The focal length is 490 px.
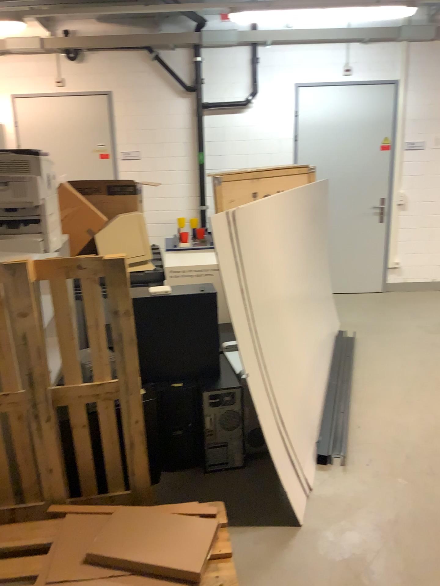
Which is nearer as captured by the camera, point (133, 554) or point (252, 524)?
point (133, 554)

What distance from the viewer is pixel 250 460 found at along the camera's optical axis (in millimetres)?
2602

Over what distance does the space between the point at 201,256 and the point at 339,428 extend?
156 centimetres

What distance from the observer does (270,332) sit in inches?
97.6

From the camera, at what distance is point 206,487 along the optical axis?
237cm

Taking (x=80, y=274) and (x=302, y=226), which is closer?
(x=80, y=274)

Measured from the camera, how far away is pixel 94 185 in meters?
3.87

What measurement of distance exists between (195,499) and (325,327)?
7.24 feet

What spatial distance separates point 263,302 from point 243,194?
1.46 m

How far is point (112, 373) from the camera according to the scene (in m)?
2.20

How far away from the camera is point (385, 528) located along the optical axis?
2.07 m

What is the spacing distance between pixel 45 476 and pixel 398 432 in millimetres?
1915

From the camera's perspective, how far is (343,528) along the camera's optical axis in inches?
81.9

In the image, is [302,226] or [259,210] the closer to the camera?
[259,210]

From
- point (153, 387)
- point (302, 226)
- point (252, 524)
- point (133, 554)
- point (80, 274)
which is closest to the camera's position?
point (133, 554)

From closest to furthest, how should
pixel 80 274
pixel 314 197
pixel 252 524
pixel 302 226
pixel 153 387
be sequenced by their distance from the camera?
1. pixel 80 274
2. pixel 252 524
3. pixel 153 387
4. pixel 302 226
5. pixel 314 197

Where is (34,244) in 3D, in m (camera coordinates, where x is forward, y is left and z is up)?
(2.39, 0.91, 0.20)

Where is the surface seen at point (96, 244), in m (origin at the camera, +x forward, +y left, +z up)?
(3.41, 0.86, 0.29)

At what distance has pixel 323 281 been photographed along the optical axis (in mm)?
4297

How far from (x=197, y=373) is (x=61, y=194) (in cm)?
164

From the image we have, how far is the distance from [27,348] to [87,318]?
0.26m

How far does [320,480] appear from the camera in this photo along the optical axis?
240 centimetres

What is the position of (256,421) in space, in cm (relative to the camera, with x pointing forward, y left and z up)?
(257, -20, -71)
